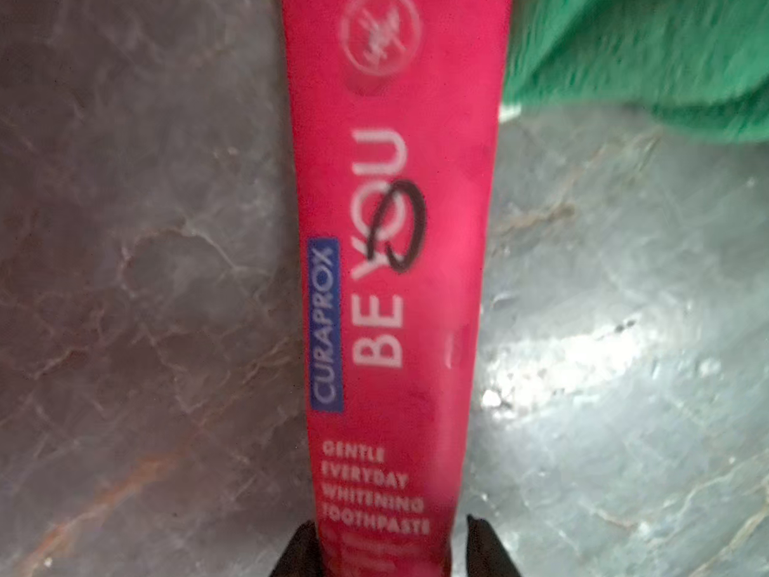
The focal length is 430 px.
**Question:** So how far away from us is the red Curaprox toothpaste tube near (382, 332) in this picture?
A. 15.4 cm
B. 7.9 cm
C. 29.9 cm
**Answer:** B

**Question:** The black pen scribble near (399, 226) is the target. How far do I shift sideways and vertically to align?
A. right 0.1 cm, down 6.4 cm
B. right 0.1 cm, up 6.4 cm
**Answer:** B

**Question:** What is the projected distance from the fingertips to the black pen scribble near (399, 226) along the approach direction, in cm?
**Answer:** 1.1 cm

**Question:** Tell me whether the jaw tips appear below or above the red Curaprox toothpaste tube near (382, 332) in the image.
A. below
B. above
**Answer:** A

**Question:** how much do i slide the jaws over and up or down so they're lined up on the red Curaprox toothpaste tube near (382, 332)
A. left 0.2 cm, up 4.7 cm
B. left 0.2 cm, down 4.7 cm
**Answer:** A

